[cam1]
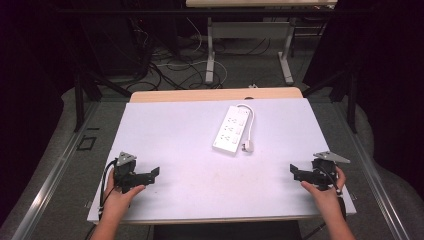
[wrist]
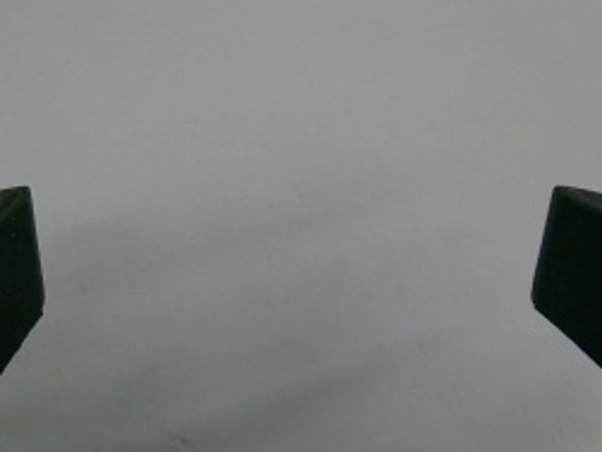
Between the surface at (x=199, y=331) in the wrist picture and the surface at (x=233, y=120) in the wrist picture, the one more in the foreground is the surface at (x=199, y=331) in the wrist picture.
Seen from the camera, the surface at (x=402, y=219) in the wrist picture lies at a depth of 15.5 centimetres.
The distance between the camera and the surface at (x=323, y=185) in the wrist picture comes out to 15.5 centimetres.
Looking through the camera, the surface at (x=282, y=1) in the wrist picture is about 19.2 centimetres away.
